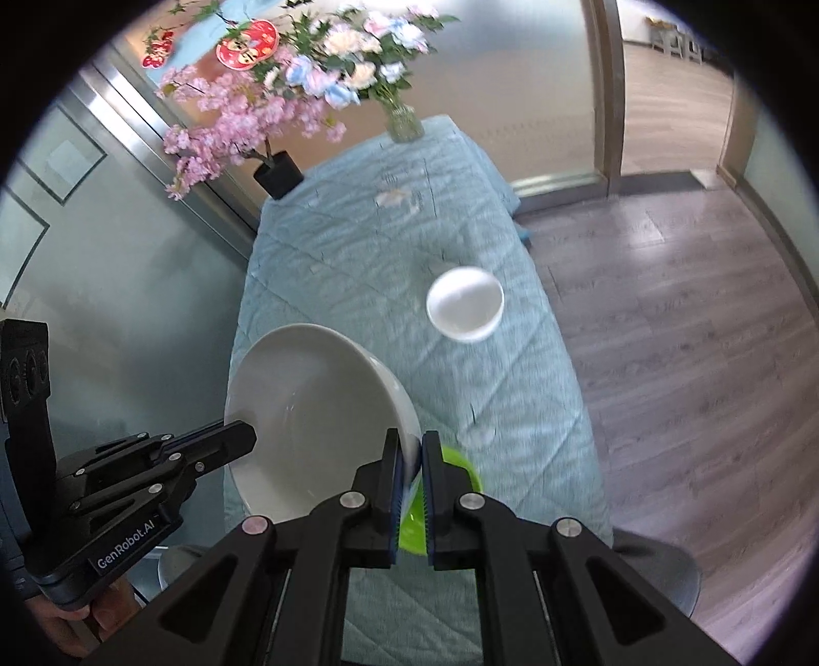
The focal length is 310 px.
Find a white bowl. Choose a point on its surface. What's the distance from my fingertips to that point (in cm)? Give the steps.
Where the fingertips would meet: pixel (415, 440), depth ≈ 12.9 cm
White bowl: pixel (465, 302), depth ≈ 42.1 cm
Ahead = object depth − fingertip depth = 42.1 − 12.9 = 29.2 cm
Right of the fingertips ≈ 7.1 cm
Down from the fingertips ≈ -10.7 cm
Distance = √(ahead² + right² + down²) = √(29.2² + 7.1² + (-10.7)²) = 31.9 cm
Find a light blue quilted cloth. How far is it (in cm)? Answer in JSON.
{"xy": [351, 264], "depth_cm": 56.2}
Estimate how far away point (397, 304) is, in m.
0.487
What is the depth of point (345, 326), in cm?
50.8
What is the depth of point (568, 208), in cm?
100.8
